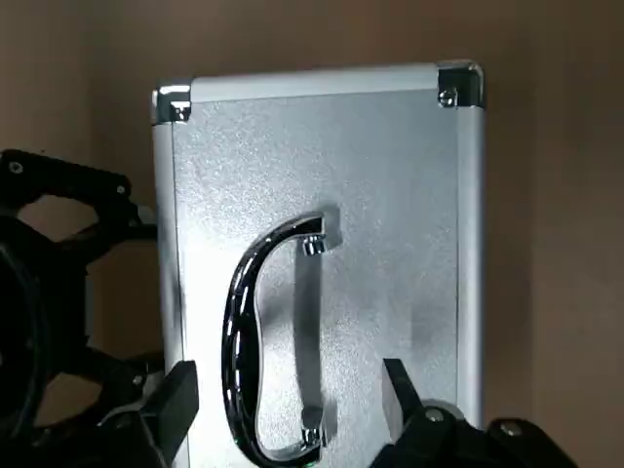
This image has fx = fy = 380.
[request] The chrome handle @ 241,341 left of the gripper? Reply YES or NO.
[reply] YES
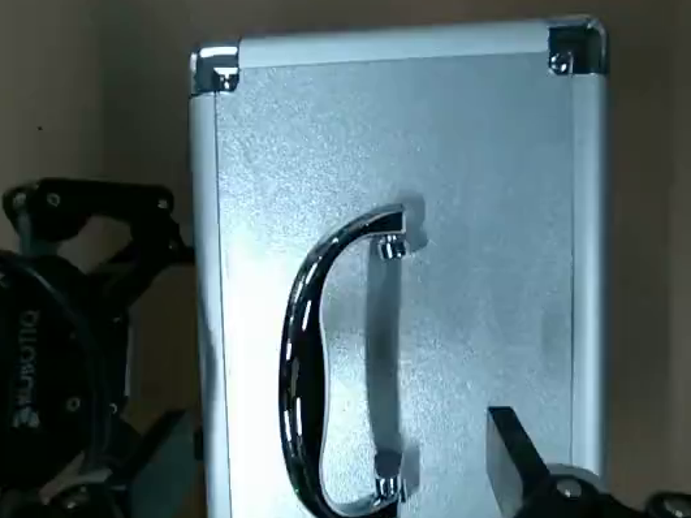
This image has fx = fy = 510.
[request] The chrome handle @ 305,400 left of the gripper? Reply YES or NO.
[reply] YES
